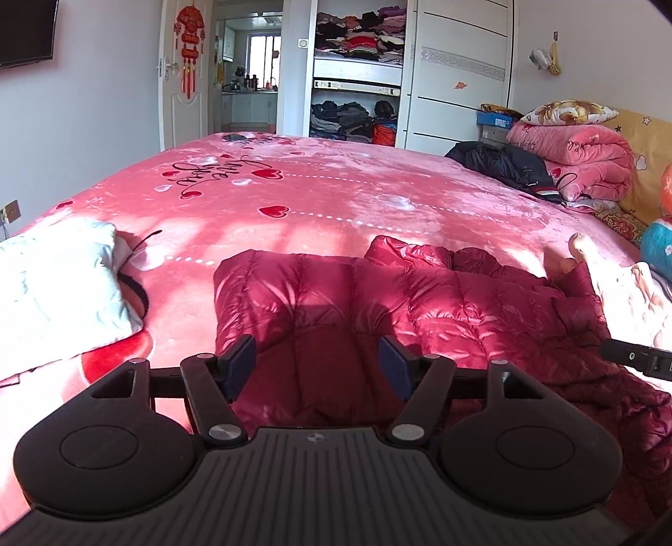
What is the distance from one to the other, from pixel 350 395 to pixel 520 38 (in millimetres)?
2689

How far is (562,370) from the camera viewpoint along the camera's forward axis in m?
0.197

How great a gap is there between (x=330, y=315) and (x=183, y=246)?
26.3 centimetres

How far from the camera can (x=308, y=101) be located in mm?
2013

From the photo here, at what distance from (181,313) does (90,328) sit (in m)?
0.098

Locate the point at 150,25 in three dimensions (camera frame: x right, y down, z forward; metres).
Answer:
(-1.182, -1.678, 1.459)

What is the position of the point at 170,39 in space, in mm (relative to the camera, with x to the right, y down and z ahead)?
(-1102, -1669, 1668)

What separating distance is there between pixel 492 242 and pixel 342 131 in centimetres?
200.6

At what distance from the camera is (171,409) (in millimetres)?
190

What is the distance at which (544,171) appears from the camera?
2.966ft

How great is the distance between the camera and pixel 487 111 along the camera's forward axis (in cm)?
178.8

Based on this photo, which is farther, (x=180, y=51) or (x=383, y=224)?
(x=180, y=51)

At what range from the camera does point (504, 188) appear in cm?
91.6

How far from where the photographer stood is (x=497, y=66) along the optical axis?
174.2 cm

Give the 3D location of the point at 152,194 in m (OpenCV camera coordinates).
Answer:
(-0.354, -0.151, 0.586)

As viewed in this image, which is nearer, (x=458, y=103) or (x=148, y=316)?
(x=148, y=316)

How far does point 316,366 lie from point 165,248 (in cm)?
30.2

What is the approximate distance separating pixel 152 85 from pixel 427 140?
2076mm

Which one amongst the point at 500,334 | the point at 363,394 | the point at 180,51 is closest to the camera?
the point at 363,394

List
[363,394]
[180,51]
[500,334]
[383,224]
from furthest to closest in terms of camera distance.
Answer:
[180,51] → [383,224] → [500,334] → [363,394]

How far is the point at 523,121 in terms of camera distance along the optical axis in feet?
3.704

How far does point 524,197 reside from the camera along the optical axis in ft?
2.799

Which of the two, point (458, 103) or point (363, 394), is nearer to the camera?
point (363, 394)
